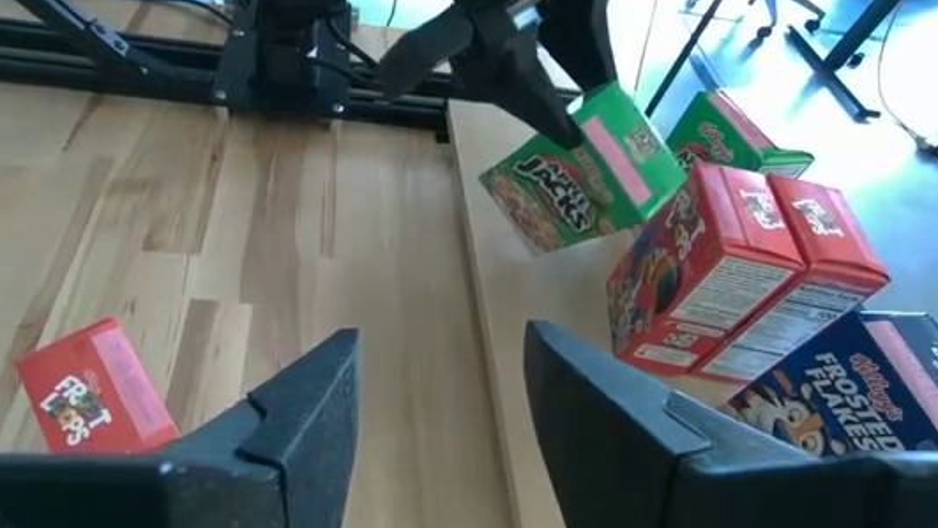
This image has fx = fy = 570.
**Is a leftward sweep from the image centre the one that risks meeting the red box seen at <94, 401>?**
yes

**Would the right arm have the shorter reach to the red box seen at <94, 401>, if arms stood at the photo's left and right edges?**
no

